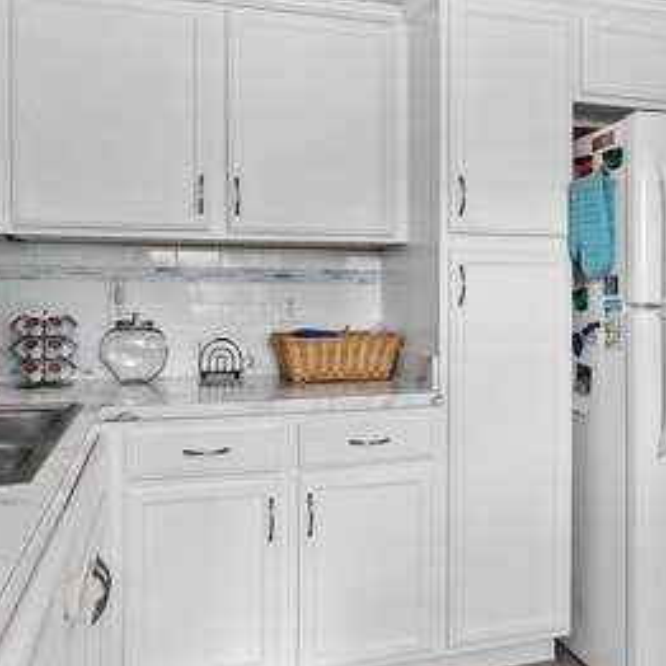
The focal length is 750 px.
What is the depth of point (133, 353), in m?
2.537
